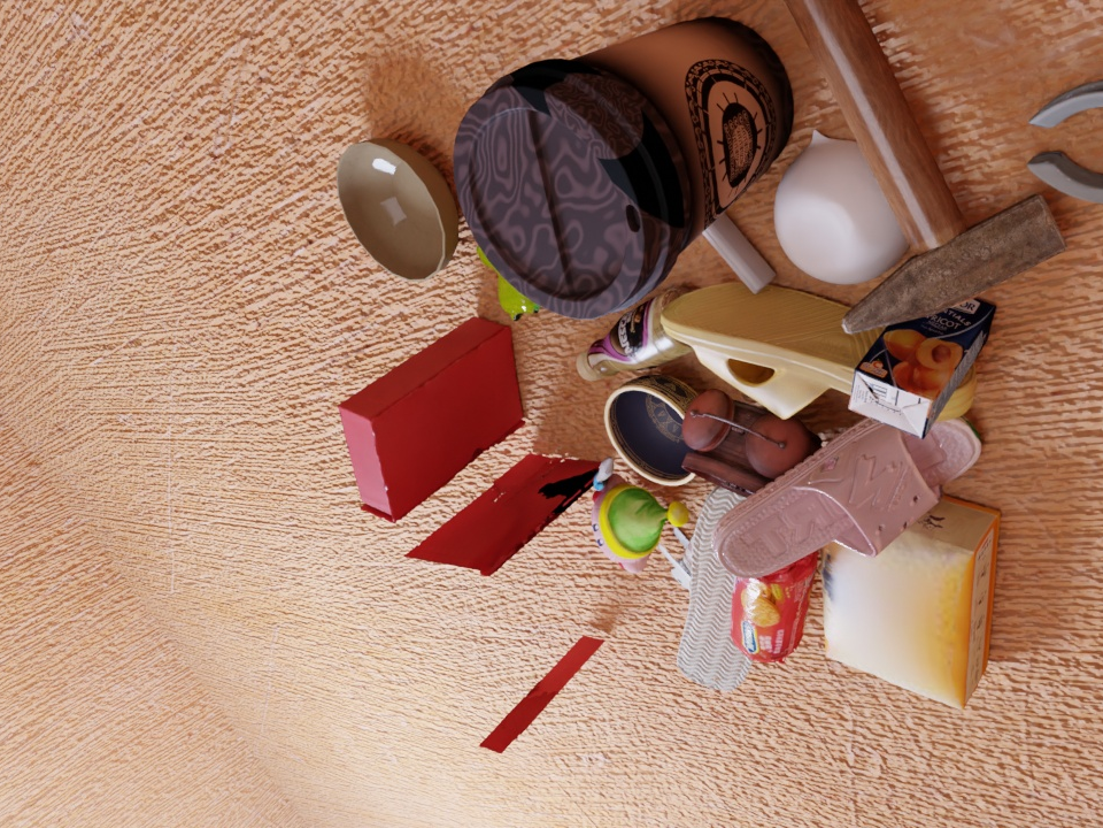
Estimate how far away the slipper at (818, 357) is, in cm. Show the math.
Opposite edges: (700, 287), (946, 419)
True size parallel to the image plane ≈ 22.9 cm
Size in the image = sqrt((946 - 700)^2 + (419 - 287)^2) = 279 px
Focal length ≈ 1050 px
Depth = focal length * true size / size in the image = 1050 * 22.9 / 279 = 86.2 cm
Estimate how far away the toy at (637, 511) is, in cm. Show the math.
Opposite edges: (598, 467), (688, 523)
True size parallel to the image plane ≈ 11.0 cm
Size in the image = sqrt((688 - 598)^2 + (523 - 467)^2) = 106 px
Depth = focal length * true size / size in the image = 1050 * 11.0 / 106 = 109.0 cm
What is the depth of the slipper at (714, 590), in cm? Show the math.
Opposite edges: (716, 487), (716, 691)
True size parallel to the image plane ≈ 21.3 cm
Size in the image = 691 - 487 = 204 px
Depth = focal length * true size / size in the image = 1050 * 21.3 / 204 = 109.6 cm
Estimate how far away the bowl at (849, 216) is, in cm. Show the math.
Opposite edges: (814, 130), (886, 271)
True size parallel to the image plane ≈ 12.1 cm
Size in the image = sqrt((886 - 814)^2 + (271 - 130)^2) = 158 px
Depth = focal length * true size / size in the image = 1050 * 12.1 / 158 = 80.4 cm
